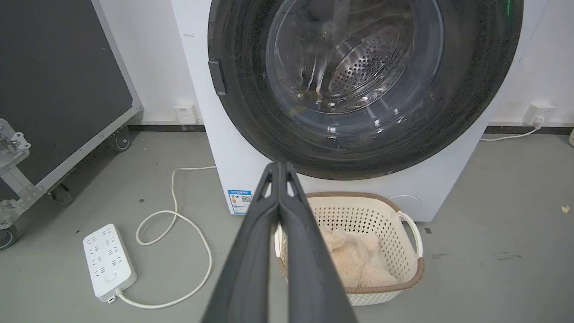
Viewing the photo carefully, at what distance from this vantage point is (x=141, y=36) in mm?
911

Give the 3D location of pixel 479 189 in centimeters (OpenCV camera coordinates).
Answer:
(69.4, 12.2, 76.4)

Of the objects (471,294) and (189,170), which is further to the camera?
(189,170)

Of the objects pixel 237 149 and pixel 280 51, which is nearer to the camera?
pixel 280 51

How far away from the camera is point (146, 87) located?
3.478ft

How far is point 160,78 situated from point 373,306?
1192 millimetres

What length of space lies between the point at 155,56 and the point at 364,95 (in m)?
0.953

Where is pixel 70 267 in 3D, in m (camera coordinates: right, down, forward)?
(-0.633, 0.328, 0.610)

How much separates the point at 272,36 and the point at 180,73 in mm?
779

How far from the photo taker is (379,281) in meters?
0.453

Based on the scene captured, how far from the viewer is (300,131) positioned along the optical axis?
47.9 cm

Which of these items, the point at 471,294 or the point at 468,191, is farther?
the point at 468,191

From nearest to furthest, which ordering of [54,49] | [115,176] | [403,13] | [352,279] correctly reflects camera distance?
[403,13] → [352,279] → [54,49] → [115,176]

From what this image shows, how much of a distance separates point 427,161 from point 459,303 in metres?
0.346

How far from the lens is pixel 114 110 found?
3.147ft

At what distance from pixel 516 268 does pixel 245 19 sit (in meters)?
0.877

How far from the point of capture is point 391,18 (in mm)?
369

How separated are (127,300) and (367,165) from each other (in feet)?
2.195

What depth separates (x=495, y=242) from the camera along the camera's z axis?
606mm

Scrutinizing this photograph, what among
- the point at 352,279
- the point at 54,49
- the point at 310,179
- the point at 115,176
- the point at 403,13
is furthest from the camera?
the point at 115,176

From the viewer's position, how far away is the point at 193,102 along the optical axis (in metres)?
1.083

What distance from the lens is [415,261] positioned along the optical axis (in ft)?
1.448

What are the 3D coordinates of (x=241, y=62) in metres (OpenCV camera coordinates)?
(-0.080, -0.169, 0.395)
